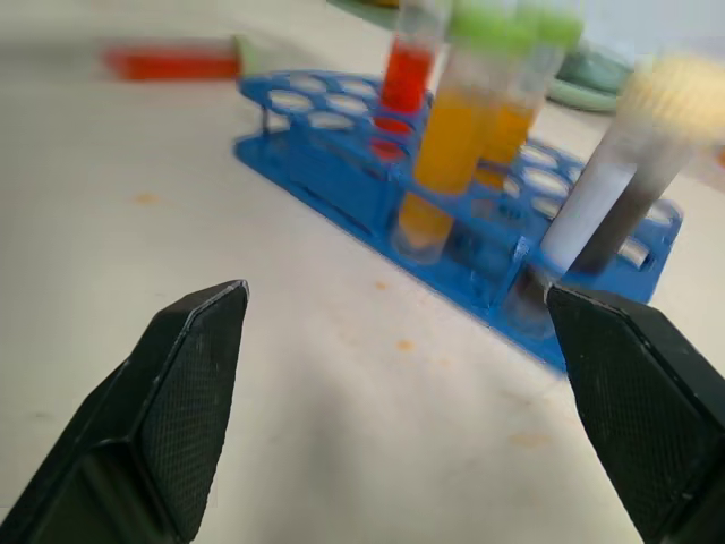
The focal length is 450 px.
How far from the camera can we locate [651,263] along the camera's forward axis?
0.20 metres

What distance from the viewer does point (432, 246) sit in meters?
0.22

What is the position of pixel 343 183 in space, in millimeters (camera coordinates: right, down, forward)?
(-8, -46, 232)

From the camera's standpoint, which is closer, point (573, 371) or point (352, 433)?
point (573, 371)

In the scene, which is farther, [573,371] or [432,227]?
[432,227]

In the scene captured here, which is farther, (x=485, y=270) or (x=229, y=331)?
(x=485, y=270)

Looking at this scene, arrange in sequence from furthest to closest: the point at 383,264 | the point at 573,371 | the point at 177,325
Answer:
the point at 383,264
the point at 573,371
the point at 177,325

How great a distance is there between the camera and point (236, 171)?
10.48 inches

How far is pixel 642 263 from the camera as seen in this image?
0.681ft

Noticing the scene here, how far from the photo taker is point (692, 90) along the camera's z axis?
0.14 meters

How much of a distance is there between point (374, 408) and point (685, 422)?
0.381 feet

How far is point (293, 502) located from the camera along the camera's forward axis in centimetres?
13.4

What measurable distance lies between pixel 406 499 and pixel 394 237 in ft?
0.41

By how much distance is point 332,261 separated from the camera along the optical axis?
0.23m

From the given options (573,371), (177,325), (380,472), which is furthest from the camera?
(380,472)

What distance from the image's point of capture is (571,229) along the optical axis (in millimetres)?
173

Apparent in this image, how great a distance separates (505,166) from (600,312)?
18.7 centimetres

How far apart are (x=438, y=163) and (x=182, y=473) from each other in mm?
165

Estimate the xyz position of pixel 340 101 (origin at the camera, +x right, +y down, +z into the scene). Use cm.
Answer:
(-1.2, -10.9, 28.5)

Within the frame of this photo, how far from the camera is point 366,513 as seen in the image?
13.7 centimetres

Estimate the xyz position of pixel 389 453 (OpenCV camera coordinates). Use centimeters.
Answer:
(1.0, 6.2, 15.3)

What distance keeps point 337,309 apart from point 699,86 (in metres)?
0.15
